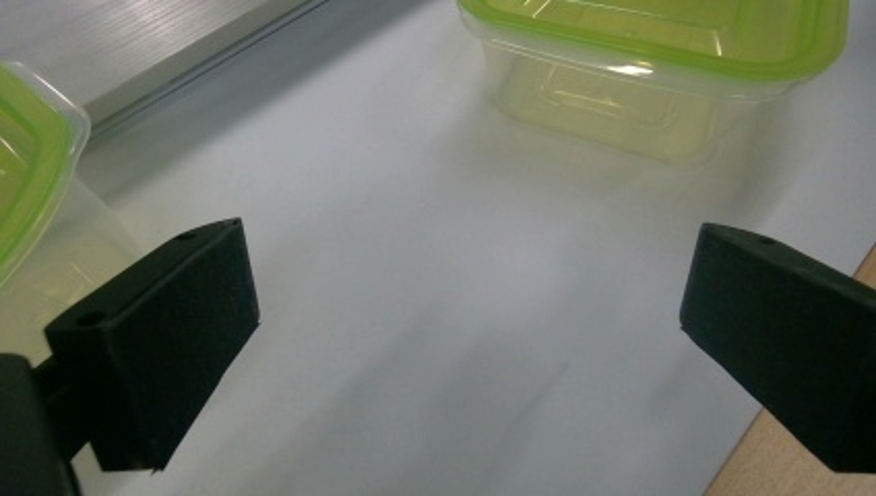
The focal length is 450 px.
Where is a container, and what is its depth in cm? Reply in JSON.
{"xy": [637, 75], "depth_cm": 12.5}
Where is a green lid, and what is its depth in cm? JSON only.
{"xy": [44, 125], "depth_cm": 11.1}
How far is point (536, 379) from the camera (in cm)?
13.1
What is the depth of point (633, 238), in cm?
15.2
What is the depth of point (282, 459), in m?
0.12
